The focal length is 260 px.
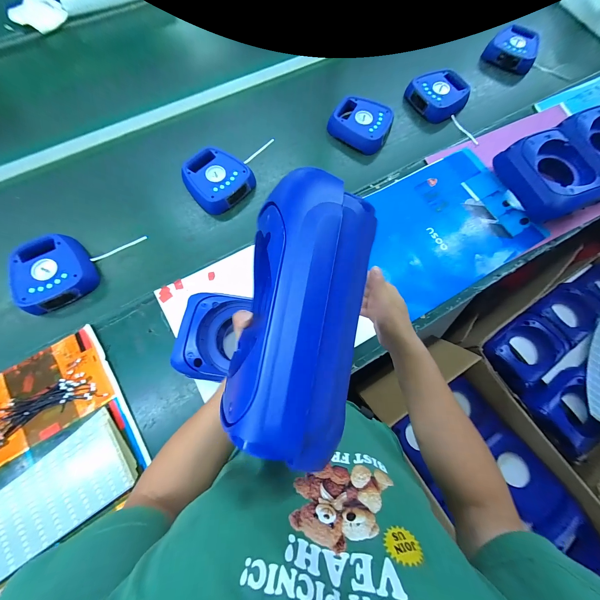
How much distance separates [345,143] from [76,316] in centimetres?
85.6

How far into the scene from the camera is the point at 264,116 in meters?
0.909

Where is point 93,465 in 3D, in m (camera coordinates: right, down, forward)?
(-0.389, 0.311, 0.485)

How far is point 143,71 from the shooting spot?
977 mm

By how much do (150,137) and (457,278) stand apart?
969 millimetres

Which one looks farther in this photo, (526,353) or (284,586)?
(526,353)

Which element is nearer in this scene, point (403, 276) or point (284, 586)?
point (284, 586)

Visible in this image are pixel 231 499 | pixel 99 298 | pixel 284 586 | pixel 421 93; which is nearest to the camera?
pixel 284 586

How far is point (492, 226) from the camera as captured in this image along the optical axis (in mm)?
676

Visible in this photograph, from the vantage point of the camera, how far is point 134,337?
22.55 inches

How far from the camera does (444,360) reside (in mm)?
902

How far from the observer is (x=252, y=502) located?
20.4 cm

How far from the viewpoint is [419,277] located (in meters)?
0.654

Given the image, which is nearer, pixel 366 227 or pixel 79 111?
pixel 366 227

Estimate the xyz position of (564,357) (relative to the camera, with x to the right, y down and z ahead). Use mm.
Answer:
(806, 175, 786)

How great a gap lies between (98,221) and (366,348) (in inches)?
35.79

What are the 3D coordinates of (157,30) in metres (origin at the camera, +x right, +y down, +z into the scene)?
(-0.519, -0.978, 0.937)

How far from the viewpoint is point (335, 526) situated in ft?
0.672

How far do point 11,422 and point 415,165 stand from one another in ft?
3.629

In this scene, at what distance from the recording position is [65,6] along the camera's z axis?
0.788 m

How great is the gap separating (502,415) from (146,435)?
995 mm

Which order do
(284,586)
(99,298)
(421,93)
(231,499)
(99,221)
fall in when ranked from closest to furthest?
(284,586) → (231,499) → (99,298) → (421,93) → (99,221)

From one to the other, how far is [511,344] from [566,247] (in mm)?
433
